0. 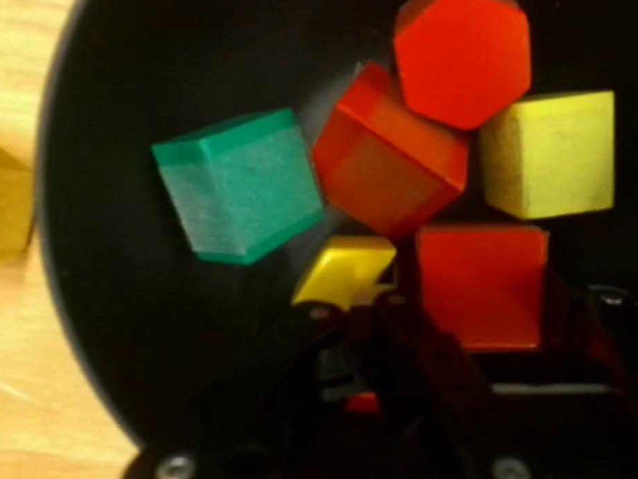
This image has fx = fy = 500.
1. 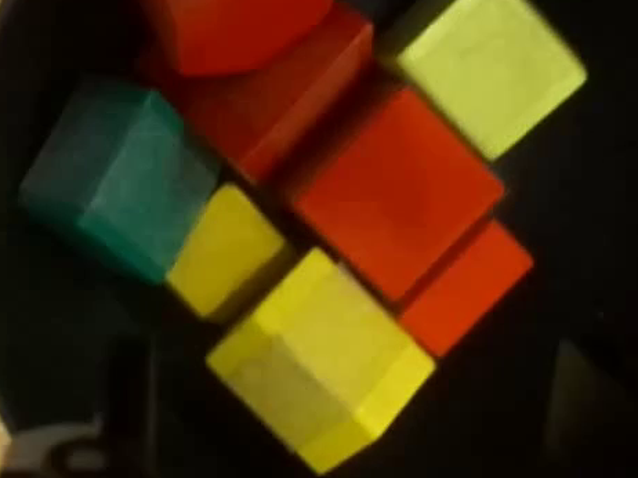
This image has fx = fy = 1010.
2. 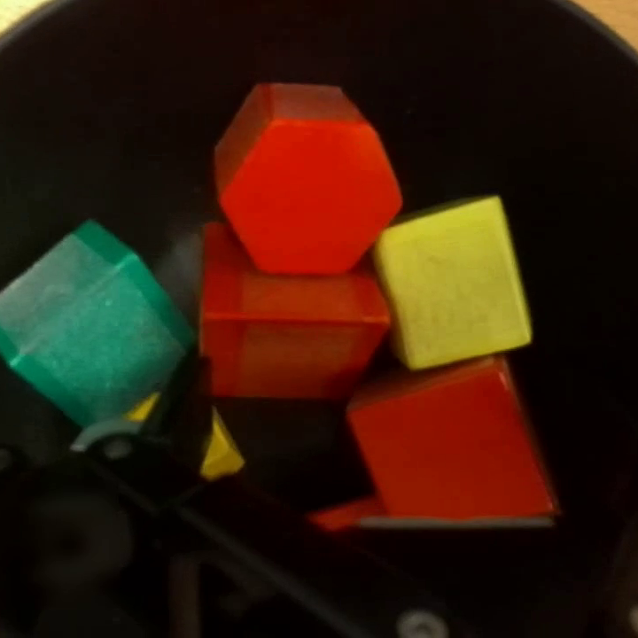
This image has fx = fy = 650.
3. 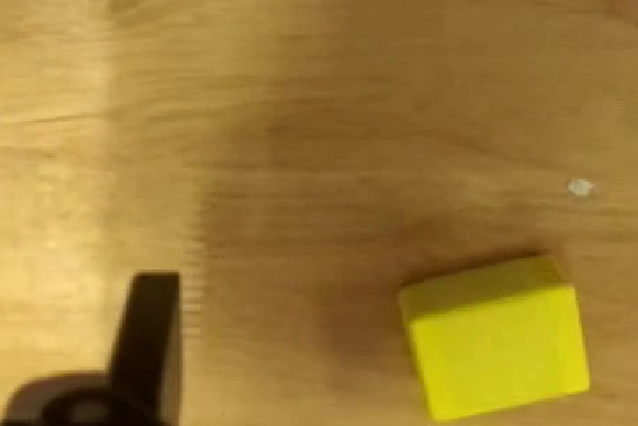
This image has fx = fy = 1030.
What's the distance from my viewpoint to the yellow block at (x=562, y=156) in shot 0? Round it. Approx. 13 centimetres
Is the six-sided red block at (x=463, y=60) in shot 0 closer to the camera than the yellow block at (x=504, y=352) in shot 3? Yes
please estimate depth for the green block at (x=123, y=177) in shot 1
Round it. Approx. 22 centimetres
